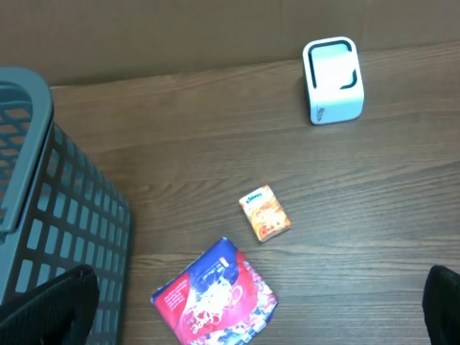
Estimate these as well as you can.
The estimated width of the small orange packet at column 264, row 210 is 0.054 m.
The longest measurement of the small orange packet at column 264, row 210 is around 0.076 m.
